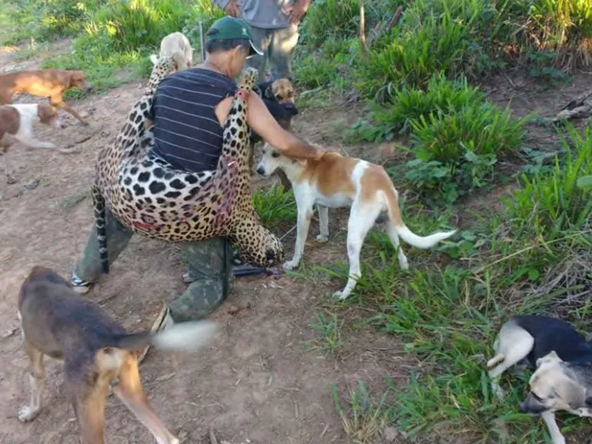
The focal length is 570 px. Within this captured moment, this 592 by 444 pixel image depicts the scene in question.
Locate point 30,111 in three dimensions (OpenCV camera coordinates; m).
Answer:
(-2.91, -1.22, 6.21)

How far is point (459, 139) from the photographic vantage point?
4.59 metres

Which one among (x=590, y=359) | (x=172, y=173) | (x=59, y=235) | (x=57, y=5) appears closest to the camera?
(x=590, y=359)

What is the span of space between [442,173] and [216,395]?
241 cm

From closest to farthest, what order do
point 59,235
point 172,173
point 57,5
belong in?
1. point 172,173
2. point 59,235
3. point 57,5

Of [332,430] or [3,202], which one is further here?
[3,202]

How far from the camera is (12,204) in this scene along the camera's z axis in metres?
5.65

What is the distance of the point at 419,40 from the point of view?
5693mm

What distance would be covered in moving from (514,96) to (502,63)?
16.3 inches

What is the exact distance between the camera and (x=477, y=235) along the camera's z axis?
3972mm

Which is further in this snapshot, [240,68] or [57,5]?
[57,5]

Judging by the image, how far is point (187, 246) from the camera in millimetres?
3690

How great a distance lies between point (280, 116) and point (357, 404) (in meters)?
2.36

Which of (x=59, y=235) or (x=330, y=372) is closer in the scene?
(x=330, y=372)

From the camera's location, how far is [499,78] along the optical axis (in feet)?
19.3

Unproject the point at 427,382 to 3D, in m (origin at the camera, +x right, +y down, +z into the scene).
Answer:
(0.71, 0.87, 3.13)

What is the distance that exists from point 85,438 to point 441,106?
13.0ft

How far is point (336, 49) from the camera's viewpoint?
7242 mm

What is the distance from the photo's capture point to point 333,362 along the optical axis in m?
3.40

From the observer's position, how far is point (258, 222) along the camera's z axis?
3.98 meters

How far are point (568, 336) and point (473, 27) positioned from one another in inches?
154

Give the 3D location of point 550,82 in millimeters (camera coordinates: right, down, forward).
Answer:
(2530, -1383, 5741)

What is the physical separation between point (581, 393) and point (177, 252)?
3.01 m
